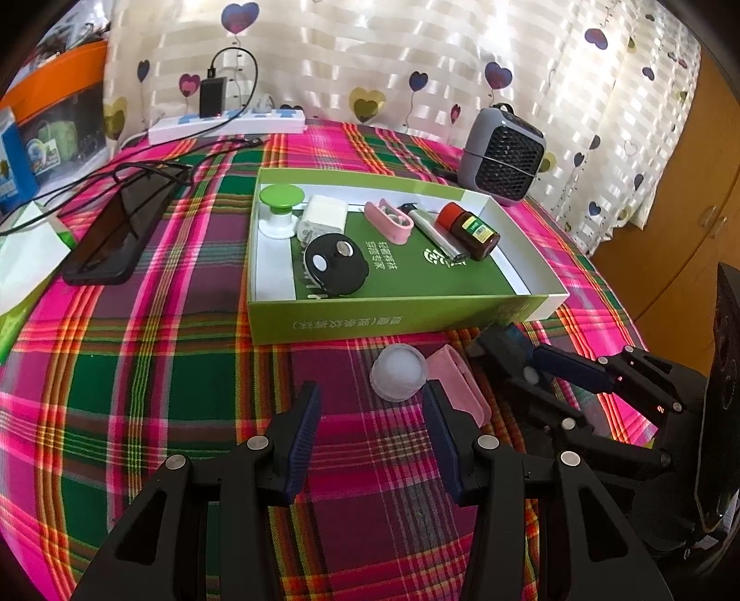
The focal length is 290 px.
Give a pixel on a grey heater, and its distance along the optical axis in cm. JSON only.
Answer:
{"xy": [503, 161], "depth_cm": 30.3}

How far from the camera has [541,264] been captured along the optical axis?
0.223m

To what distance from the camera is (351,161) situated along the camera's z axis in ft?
1.060

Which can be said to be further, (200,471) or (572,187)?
(572,187)

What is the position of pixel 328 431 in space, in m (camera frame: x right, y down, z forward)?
(-0.019, 0.056, 0.126)

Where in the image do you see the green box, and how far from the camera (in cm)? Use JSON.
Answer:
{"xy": [407, 319], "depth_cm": 15.8}

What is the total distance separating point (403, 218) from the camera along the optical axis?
225 mm

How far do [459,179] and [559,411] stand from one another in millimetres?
327

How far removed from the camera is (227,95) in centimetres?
34.6

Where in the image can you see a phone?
(120, 231)

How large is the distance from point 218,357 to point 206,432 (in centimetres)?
4.1

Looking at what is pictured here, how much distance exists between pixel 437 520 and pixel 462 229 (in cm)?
22.0

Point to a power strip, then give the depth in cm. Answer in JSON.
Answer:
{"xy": [226, 124], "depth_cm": 31.1}

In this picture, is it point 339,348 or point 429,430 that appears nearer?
point 429,430

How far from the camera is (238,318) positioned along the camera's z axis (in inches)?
5.90

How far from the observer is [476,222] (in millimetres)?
228

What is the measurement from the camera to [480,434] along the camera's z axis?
8.0 cm

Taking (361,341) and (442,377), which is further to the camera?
(361,341)

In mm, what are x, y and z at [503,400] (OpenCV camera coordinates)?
(85, 54, 160)

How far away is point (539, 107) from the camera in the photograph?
0.408m

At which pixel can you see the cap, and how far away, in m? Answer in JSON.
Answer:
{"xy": [398, 372], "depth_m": 0.137}

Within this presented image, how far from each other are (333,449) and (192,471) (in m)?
0.071
